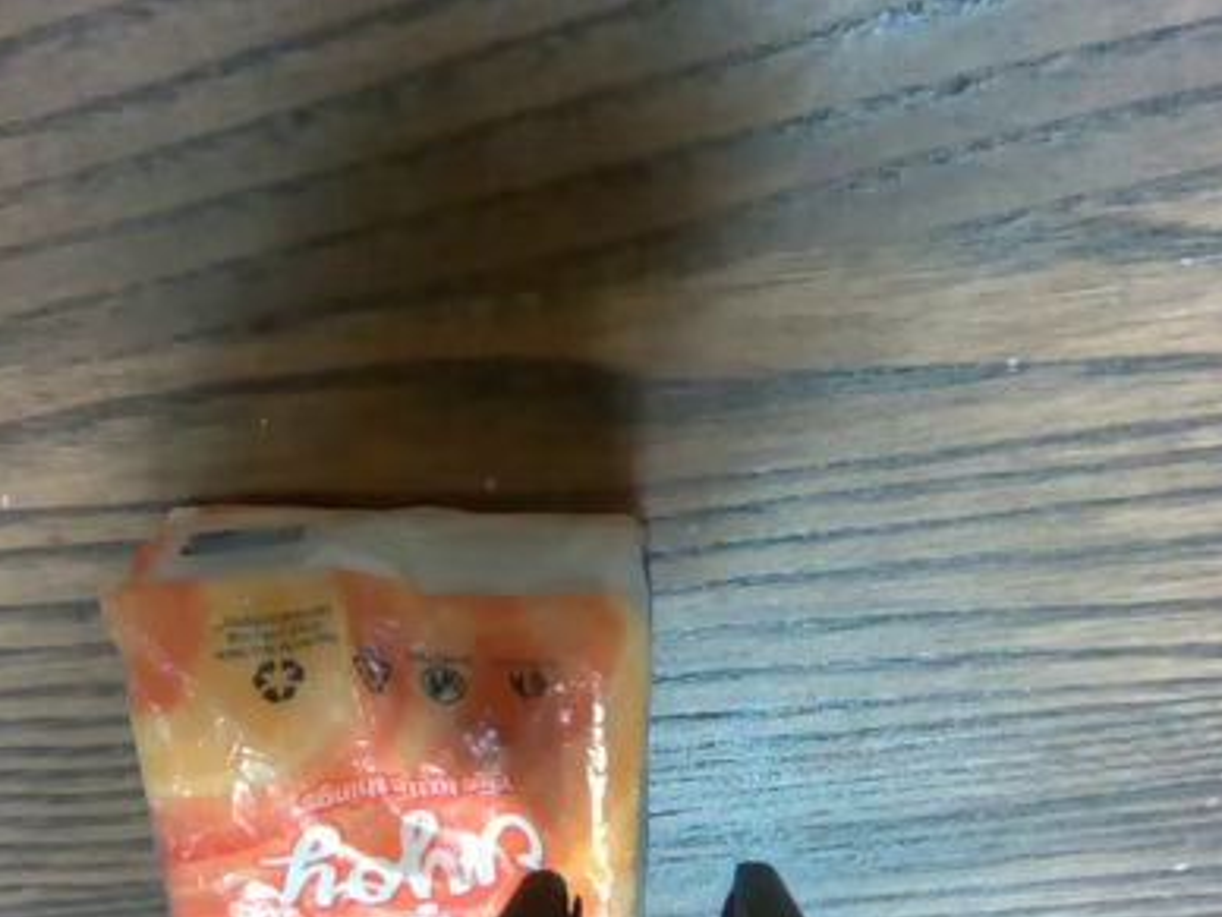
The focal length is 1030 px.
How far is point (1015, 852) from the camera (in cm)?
13.6
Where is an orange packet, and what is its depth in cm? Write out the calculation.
Position in the image: (385, 657)
Endpoints: (152, 816), (640, 816)
Span in pixels = 640 - 152 = 488 px
True span ≈ 5.1 cm
Depth = focal length × true span / span in pixels = 1030 × 5.1 / 488 = 10.8 cm
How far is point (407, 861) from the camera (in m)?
0.10
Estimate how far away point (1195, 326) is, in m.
0.11
